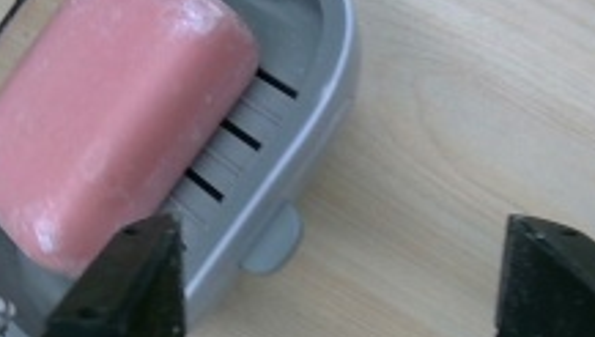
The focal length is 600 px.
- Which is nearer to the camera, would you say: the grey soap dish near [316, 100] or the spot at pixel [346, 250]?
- Pretty sure it's the grey soap dish near [316, 100].
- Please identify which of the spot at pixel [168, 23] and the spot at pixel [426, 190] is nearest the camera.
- The spot at pixel [168, 23] is nearer the lens.
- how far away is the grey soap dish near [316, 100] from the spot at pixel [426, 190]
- They're about 69mm apart.
